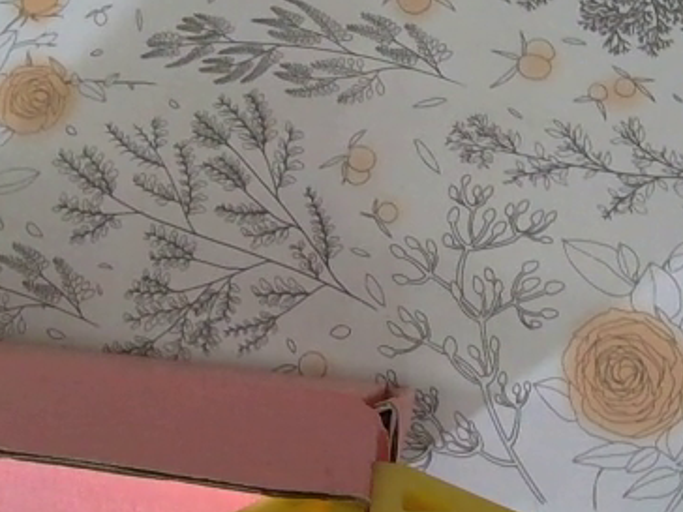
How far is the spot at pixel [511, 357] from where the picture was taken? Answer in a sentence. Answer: Measured from the camera, the spot at pixel [511, 357] is 229 mm away.
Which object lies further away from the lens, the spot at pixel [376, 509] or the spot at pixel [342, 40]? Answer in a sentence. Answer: Measured from the camera, the farther of the spot at pixel [376, 509] and the spot at pixel [342, 40] is the spot at pixel [342, 40].
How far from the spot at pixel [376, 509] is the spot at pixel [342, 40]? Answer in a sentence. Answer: Going straight from the spot at pixel [342, 40] to the spot at pixel [376, 509] covers 201 mm.
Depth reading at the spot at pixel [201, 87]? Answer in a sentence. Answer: The spot at pixel [201, 87] sits 255 mm from the camera.
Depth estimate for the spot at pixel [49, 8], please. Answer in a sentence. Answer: The camera sees the spot at pixel [49, 8] at a depth of 267 mm.
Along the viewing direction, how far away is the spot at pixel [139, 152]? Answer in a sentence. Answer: The distance between the camera and the spot at pixel [139, 152] comes out to 253 mm.
